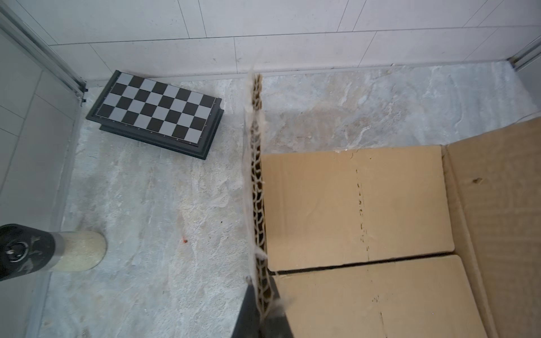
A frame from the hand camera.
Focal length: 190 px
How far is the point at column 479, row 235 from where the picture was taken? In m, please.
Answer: Around 0.176 metres
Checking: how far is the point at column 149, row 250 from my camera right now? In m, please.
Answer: Around 0.349 metres
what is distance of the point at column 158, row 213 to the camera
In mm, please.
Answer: Around 370 millimetres
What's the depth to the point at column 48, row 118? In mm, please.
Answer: Around 415 millimetres
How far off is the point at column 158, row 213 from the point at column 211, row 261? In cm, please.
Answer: Around 13.8 centimetres
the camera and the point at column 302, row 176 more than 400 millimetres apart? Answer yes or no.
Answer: No
